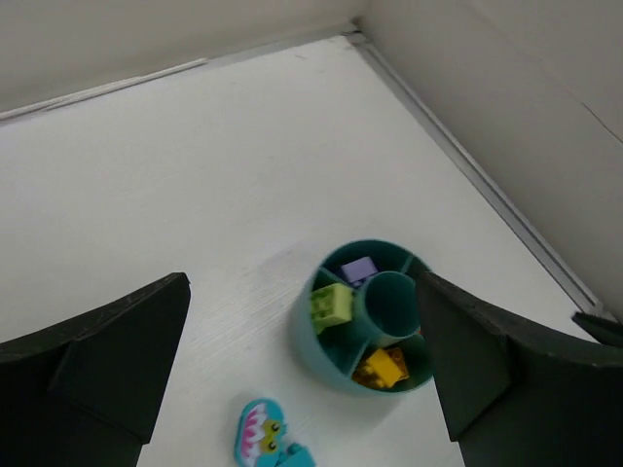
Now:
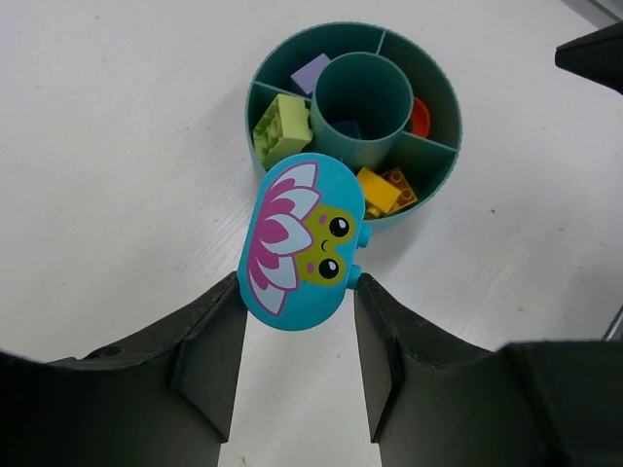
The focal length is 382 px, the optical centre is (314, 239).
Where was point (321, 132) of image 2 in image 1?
[359, 317]
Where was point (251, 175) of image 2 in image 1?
[285, 318]
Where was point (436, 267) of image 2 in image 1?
[409, 433]
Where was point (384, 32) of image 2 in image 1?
[411, 256]
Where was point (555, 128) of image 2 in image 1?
hidden
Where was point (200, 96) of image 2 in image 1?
[263, 246]
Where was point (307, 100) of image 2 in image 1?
[353, 290]
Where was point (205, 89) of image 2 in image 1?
[268, 242]
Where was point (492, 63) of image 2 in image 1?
[475, 281]
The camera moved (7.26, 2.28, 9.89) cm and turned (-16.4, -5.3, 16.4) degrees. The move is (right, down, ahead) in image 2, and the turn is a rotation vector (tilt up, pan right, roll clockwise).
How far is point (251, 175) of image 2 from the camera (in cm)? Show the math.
In image 1: (285, 318)
Lens distortion: small
With the camera's turn undone = (285, 318) rotated by (16.4, 5.3, -16.4) degrees = (328, 209)
Disparity in x = 328 - 251 = 77 px
Pixels from centre = 328 - 314 = 14 px
Depth = (focal length · move right - pixels from centre · move ahead) / disparity = (382 · 7.26 - 14 · 9.89) / 77 = (2773.32 - 138.46) / 77 = 2634.86 / 77 = 34.2 cm
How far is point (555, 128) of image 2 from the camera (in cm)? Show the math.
In image 1: hidden, so can't triangulate
Estimated depth ≈ 37.6 cm
